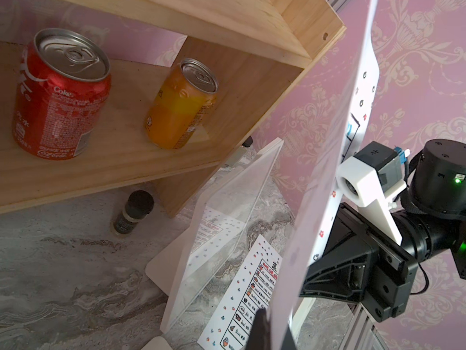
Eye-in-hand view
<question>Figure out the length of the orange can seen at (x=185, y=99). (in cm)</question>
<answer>12.0 centimetres</answer>
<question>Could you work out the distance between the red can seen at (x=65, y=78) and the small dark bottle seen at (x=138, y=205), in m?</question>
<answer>0.260 metres</answer>
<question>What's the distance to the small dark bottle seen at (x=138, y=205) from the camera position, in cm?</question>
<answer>43.6 centimetres</answer>
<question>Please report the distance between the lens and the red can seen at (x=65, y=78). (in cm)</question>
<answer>21.3 centimetres</answer>
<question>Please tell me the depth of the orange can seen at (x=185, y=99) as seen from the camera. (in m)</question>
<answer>0.322 metres</answer>
